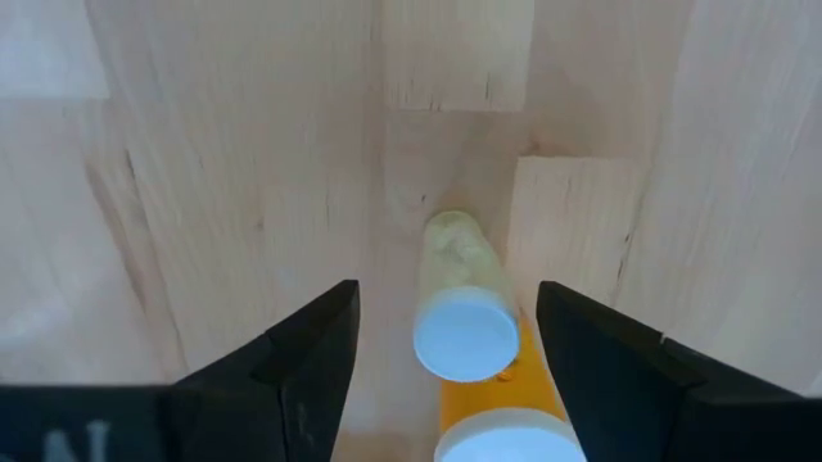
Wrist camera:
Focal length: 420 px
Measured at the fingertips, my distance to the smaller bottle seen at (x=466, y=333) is 1.2 cm.
